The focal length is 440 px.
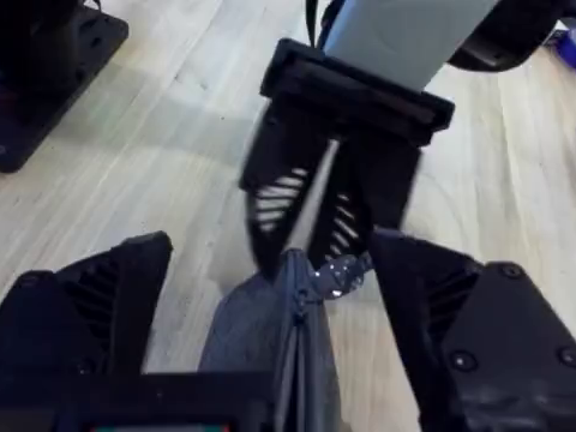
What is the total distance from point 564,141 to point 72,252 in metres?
0.569

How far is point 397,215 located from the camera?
245 millimetres

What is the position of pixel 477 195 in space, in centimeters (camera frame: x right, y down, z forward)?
(18.9, -2.1, 45.0)

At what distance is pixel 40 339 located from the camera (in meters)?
0.112

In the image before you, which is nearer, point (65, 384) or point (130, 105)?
point (65, 384)

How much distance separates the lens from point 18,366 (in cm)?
10.3

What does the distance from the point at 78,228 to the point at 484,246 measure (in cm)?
34.5

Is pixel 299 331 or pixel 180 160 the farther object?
pixel 180 160

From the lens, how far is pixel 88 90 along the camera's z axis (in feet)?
1.218

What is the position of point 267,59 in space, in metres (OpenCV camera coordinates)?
(-0.023, -0.170, 0.471)

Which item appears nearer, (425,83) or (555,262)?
(425,83)

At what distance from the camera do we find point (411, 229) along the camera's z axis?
39.5 cm

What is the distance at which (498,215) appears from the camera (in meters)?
0.442

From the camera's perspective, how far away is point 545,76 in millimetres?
644

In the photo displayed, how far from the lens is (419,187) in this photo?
429 mm

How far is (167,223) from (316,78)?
0.163 m

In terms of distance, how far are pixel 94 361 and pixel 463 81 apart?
22.56 inches
